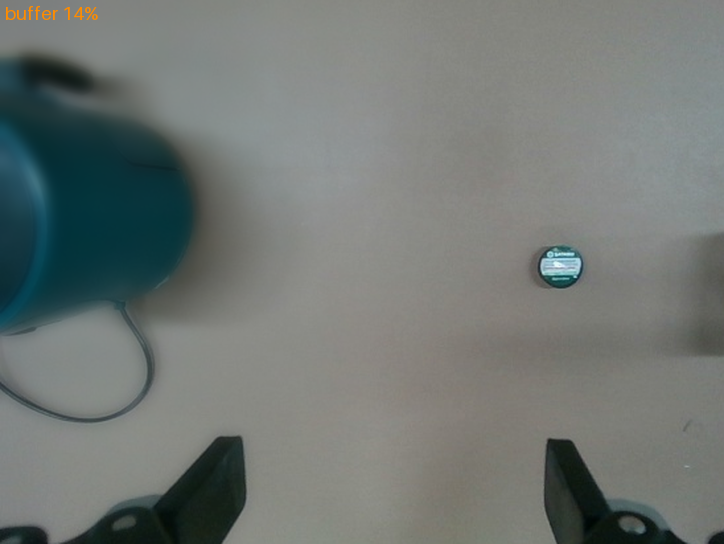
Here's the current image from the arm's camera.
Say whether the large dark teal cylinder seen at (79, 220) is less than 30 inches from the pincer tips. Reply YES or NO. YES.
